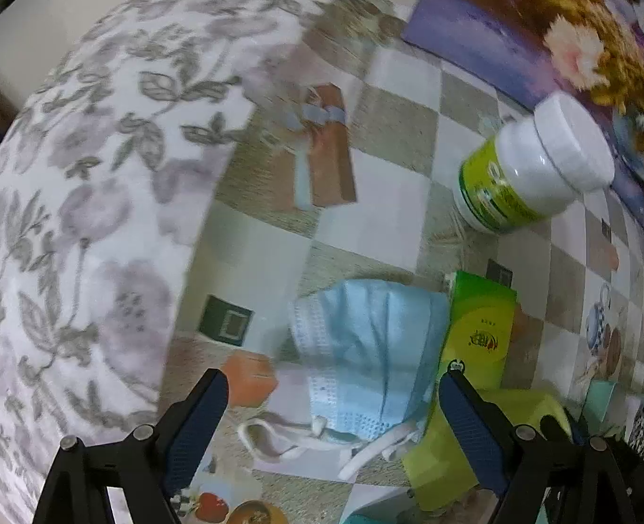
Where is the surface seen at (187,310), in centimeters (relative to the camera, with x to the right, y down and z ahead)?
(-6.4, 2.2, 12.6)

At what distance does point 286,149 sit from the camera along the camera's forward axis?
0.161 metres

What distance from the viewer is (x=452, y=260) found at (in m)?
0.172

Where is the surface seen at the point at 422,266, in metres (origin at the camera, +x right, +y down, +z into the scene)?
(0.060, 0.002, 0.168)

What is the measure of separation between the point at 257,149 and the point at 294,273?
7.2cm

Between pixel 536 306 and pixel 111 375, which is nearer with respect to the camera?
pixel 111 375

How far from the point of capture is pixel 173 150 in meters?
0.164

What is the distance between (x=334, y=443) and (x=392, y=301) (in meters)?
0.086

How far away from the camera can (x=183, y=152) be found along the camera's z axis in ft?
0.538

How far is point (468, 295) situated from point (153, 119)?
237 millimetres

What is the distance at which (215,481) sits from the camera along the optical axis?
0.400ft

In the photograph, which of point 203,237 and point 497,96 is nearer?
point 203,237

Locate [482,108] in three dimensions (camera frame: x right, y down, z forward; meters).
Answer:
(0.142, -0.144, 0.208)

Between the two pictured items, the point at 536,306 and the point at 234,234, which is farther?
the point at 536,306

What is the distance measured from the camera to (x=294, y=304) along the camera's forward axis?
149mm

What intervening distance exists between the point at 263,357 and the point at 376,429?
6.9 cm

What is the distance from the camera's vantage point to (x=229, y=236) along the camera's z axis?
0.141m

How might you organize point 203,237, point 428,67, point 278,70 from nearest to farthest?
1. point 203,237
2. point 278,70
3. point 428,67

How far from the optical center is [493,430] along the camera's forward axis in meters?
0.064

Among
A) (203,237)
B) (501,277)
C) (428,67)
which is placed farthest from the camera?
(428,67)

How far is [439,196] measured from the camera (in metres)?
0.180

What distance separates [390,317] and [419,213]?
0.250 feet

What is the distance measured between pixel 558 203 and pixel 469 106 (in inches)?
5.49
